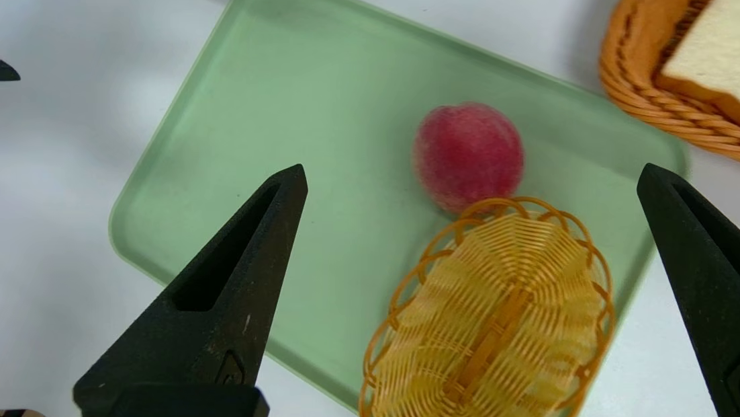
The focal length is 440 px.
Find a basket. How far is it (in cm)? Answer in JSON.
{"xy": [491, 339], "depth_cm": 28.0}
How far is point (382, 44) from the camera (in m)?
0.345
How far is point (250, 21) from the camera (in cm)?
37.2
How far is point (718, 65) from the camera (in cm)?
26.2
